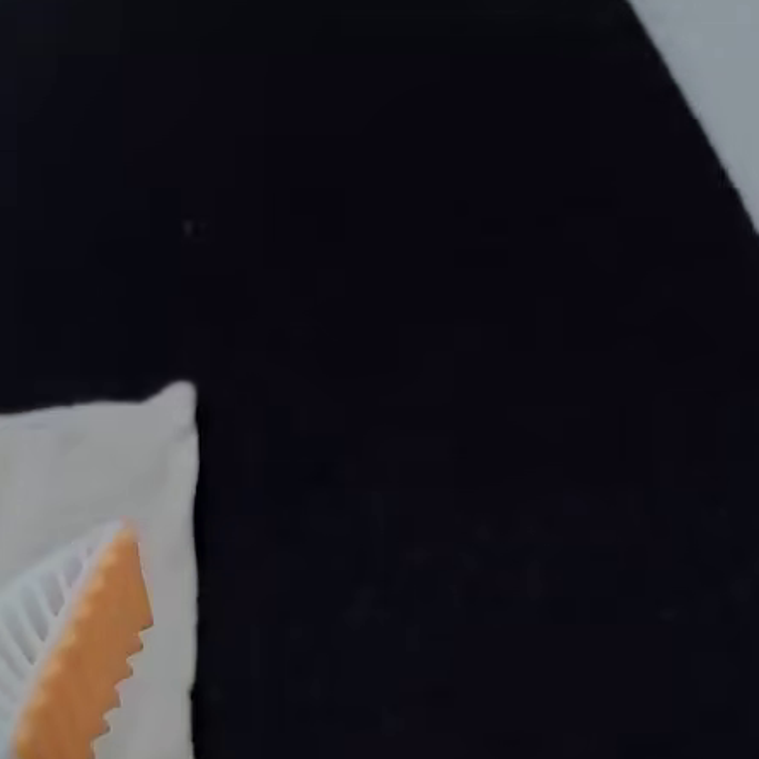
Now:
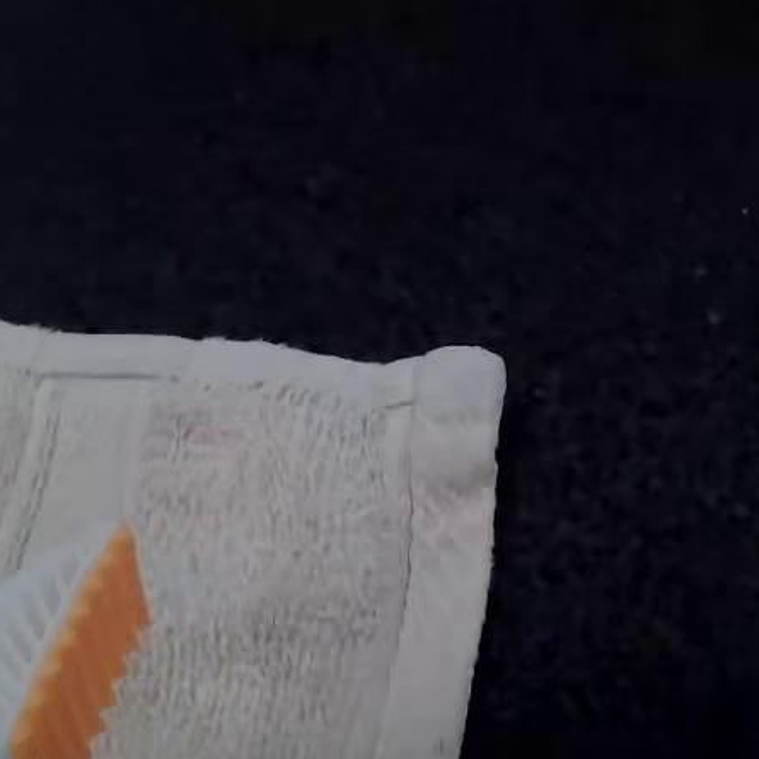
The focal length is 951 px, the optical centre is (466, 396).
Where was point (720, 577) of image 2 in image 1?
[300, 464]
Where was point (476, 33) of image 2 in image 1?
[181, 264]
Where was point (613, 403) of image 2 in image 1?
[248, 407]
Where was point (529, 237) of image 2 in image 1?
[208, 351]
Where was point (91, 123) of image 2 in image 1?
[1, 333]
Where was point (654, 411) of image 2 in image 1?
[266, 407]
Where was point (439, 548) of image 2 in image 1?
[177, 468]
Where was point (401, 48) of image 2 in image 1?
[147, 278]
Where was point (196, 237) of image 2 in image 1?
[63, 376]
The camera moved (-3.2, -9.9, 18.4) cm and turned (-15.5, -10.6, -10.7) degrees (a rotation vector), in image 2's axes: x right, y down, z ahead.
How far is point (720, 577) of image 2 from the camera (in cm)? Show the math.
Match in image 1: (300, 464)
Lens distortion: too large to triangulate
Depth by eye ≈ 14.1 cm
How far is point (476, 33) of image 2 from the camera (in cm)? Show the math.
Match in image 1: (181, 264)
Lens distortion: too large to triangulate
Depth by eye ≈ 19.2 cm
